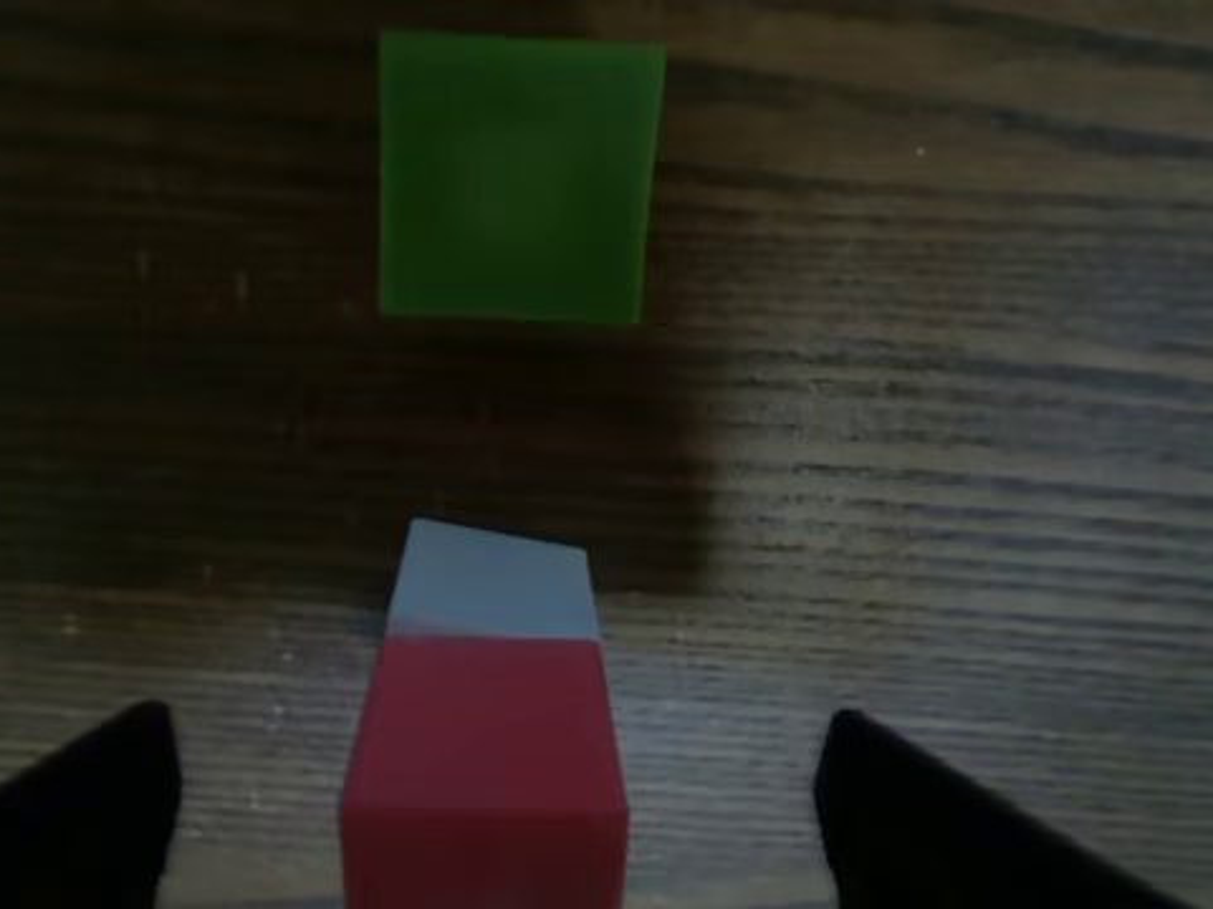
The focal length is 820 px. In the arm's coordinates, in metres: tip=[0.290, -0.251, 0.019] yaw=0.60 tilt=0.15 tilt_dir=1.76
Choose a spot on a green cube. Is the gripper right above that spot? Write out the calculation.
Green cube: pixel (519, 114)
Where the gripper would land: (490, 629)
Gap right in the picture ~ 0.003 m
Gap up in the picture ~ 0.070 m
Picture right, in the arm's axes = (cos(yaw), sin(yaw)) = (cos(0.60), sin(0.60)) = (0.825, 0.565)
Picture up, in the arm's axes = (-sin(yaw), cos(yaw)) = (-0.565, 0.825)
Move = gap right * picture right + gap up * picture up = 0.003 * (0.825, 0.565) + 0.070 * (-0.565, 0.825) = (-0.037, 0.059) m
Target = tip + move = (0.290, -0.251) + (-0.037, 0.059) = (0.253, -0.192) m
Length of the move = sqrt((-0.037)**2 + 0.059**2) = 0.070 m
Lined up (within 0.02 m)? 0.070 >= 0.02, so no
